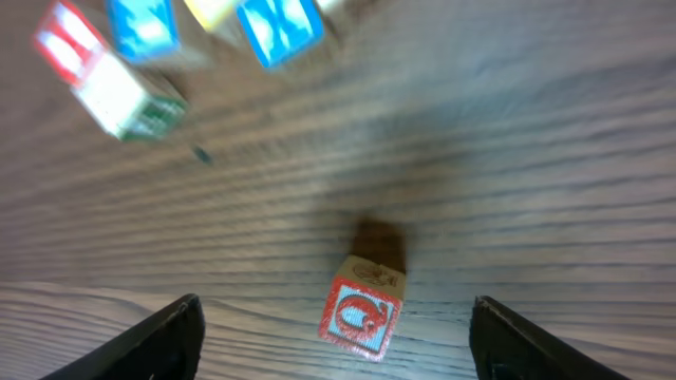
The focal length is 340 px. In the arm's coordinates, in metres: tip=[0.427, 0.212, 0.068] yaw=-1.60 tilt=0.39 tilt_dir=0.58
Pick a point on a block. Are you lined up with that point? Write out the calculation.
Block: pixel (364, 301)
Where the gripper would land: (370, 244)
Gap right in the image ≈ 0.002 m
Gap up in the image ≈ -0.015 m
Image right, in the arm's axes = (cos(yaw), sin(yaw)) = (cos(-1.60), sin(-1.60)) = (-0.029, -1.000)
Image up, in the arm's axes = (-sin(yaw), cos(yaw)) = (1.000, -0.029)
Move = gap right * image right + gap up * image up = 0.002 * (-0.029, -1.000) + (-0.015) * (1.000, -0.029) = (-0.015, -0.002) m
Target = tip + move = (0.427, 0.212) + (-0.015, -0.002) = (0.412, 0.210) m
Length of the move = sqrt((-0.015)^2 + (-0.002)^2) = 0.015 m
Lined up (within 0.02 m)? 0.015 < 0.02, so yes
